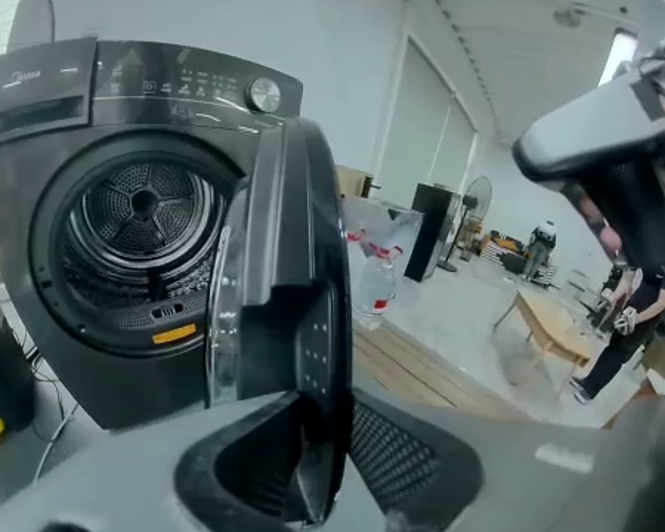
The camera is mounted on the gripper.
Prompt: How far apart are the surface at (x=452, y=194) and the surface at (x=442, y=181) in real space, point to point (metres)? Answer in a sentence.
Response: The Euclidean distance from the surface at (x=452, y=194) to the surface at (x=442, y=181) measures 1.72 metres.

Prompt: Need to know how much deeper the surface at (x=445, y=271) is than the surface at (x=452, y=194). [metres] Answer in a sentence.
Response: The surface at (x=445, y=271) is more remote from the camera than the surface at (x=452, y=194) by 1.01 metres.

Prompt: I'm wondering how far the surface at (x=383, y=194) is from the surface at (x=445, y=271). [metres] Answer in a sentence.
Response: A string stretched from the surface at (x=445, y=271) to the surface at (x=383, y=194) would measure 1.60 metres.

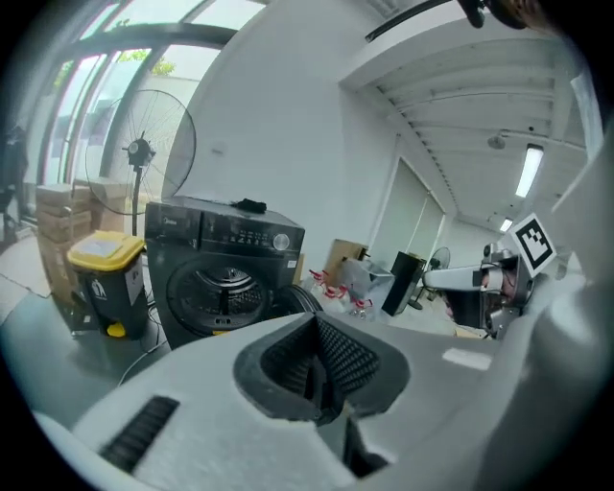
Prompt: How far apart are the surface at (x=372, y=176) and the surface at (x=207, y=259) in real space, point to point (metres)? Answer in a sentence.
Response: The Euclidean distance from the surface at (x=372, y=176) to the surface at (x=207, y=259) measures 1.92 metres.

Prompt: Need to know how much deeper the surface at (x=206, y=181) is than the surface at (x=207, y=259). [metres] Answer in a sentence.
Response: The surface at (x=206, y=181) is more remote from the camera than the surface at (x=207, y=259) by 0.52 metres.

Prompt: I'm wondering how far the surface at (x=224, y=329) is from the surface at (x=249, y=195). [metres] Answer in a sentence.
Response: A string stretched from the surface at (x=249, y=195) to the surface at (x=224, y=329) would measure 1.02 metres.

